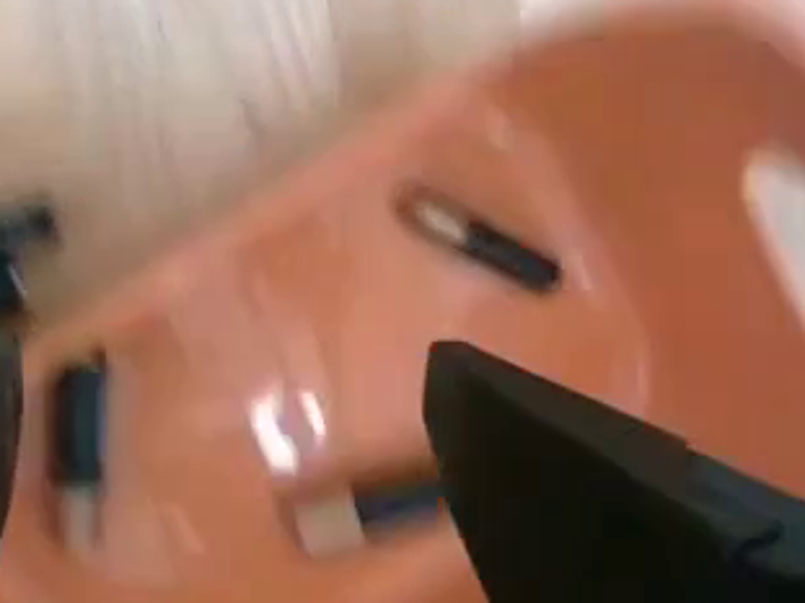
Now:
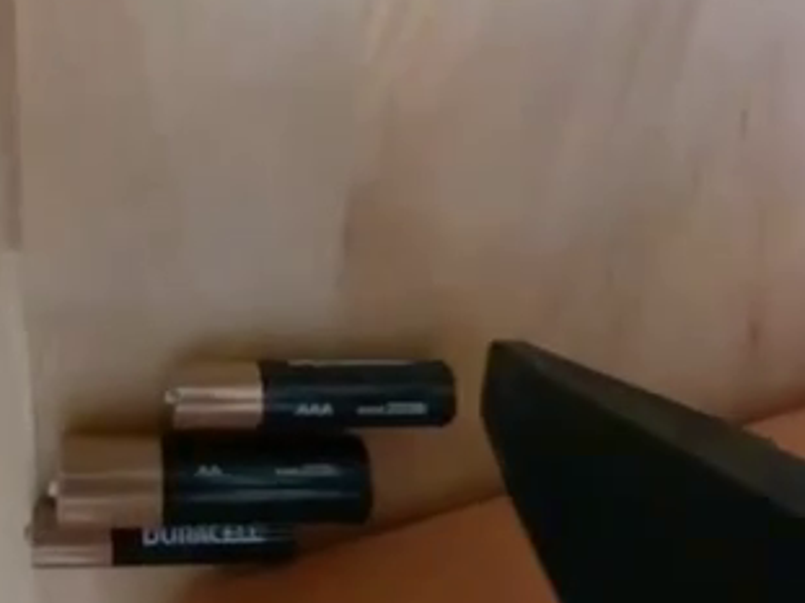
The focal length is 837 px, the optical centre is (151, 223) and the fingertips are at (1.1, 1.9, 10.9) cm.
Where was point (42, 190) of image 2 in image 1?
out of view
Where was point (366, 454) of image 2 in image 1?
[12, 271]
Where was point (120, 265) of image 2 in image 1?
out of view
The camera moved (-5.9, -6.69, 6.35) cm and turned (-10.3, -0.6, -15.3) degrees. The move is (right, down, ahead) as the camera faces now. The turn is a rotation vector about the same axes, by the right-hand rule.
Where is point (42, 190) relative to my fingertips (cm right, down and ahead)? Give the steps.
Match in image 1: out of view, so can't triangulate
Depth by eye ≈ 11.7 cm
Right of the camera = (x − centre x) × depth / focal length = (42 − 151) × 11.7 / 837 = -1.5 cm
Down from the camera = (y − centre y) × depth / focal length = (190 − 223) × 11.7 / 837 = -0.5 cm
Offset = (right, down, depth) − fingertips = (-1.5, -0.5, 11.7) − (1.1, 1.9, 10.9) = (-2.6, -2.4, 0.8) cm
Is that point where the fingertips would close? no
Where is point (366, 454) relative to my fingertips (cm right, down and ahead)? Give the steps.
Match in image 1: (12, 271)
Lens distortion: small
Without the rotation = (12, 271) rotated by (10.3, 0.6, 15.3) degrees = (32, 84)
Parallax in y = 84 − 454 = -370 px
Pixels from centre = 84 − 223 = -139 px
Depth = (focal length × move down − pixels from centre × move ahead) / parallax = (837 × (-6.69) − (-139) × 6.35) / (-370) = (-5599.53 − (-882.65)) / (-370) = -4716.88 / (-370) = 12.7 cm
Right of the camera = (x − centre x) × depth / focal length = (366 − 151) × 12.7 / 837 = 3.3 cm
Down from the camera = (y − centre y) × depth / focal length = (454 − 223) × 12.7 / 837 = 3.5 cm
Offset = (right, down, depth) − fingertips = (3.3, 3.5, 12.7) − (1.1, 1.9, 10.9) = (2.2, 1.6, 1.8) cm
Is that point where the fingertips would close? no
